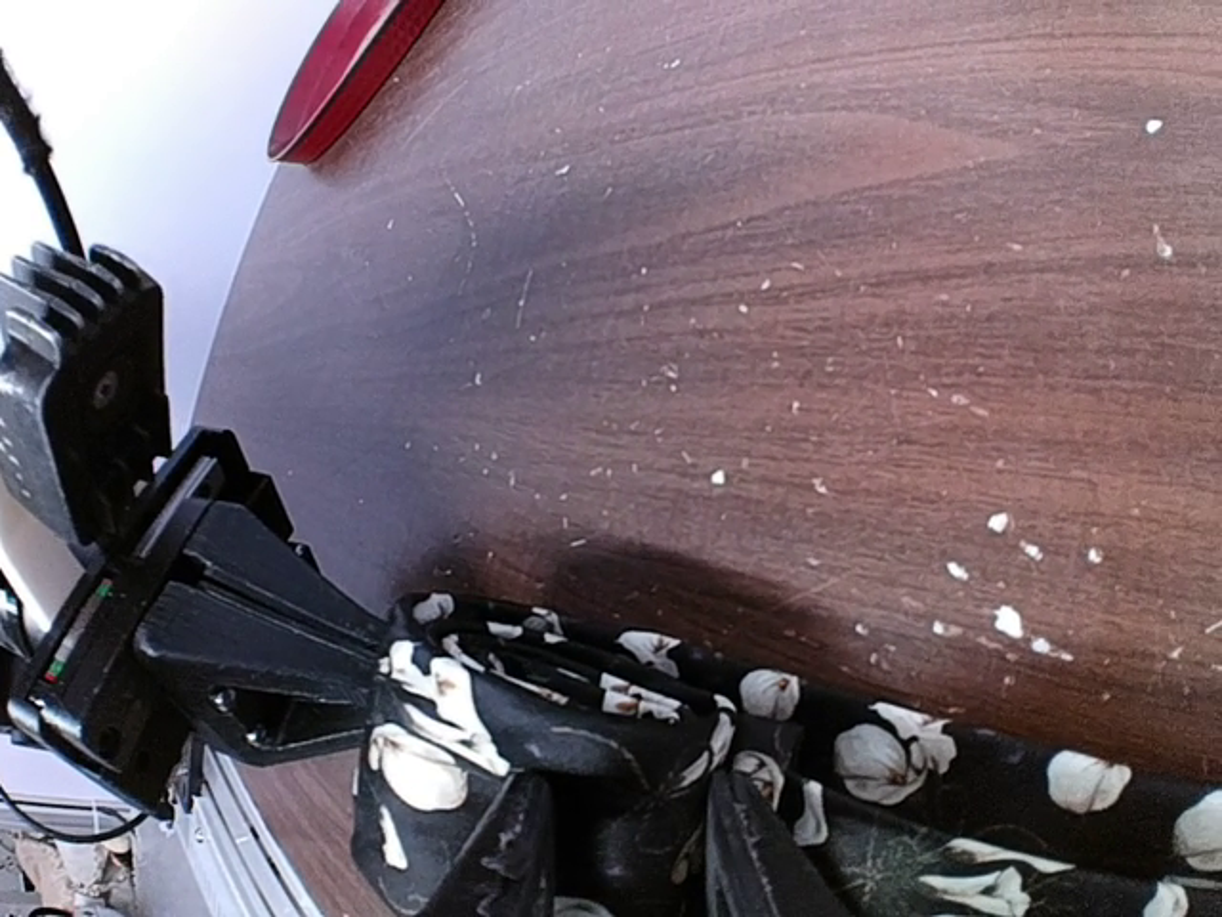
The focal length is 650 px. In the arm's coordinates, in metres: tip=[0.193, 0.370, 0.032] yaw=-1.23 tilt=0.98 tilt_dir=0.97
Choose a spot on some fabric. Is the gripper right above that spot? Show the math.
Fabric: pixel (558, 765)
Going straight down, the gripper lands at: (629, 803)
Offset right in the picture ≈ -0.004 m
Offset up in the picture ≈ 0.008 m
Picture right, in the arm's axes = (cos(yaw), sin(yaw)) = (cos(-1.23), sin(-1.23)) = (0.334, -0.942)
Picture up, in the arm's axes = (-sin(yaw), cos(yaw)) = (0.942, 0.334)
Move = offset right × picture right + offset up × picture up = -0.004 × (0.334, -0.942) + 0.008 × (0.942, 0.334) = (0.006, 0.006) m
Target = tip + move = (0.193, 0.370) + (0.006, 0.006) = (0.199, 0.376) m
Distance to move = √(0.006² + 0.006²) = 0.008 m
Lined up (within 0.02 m)? 0.008 < 0.02, so yes
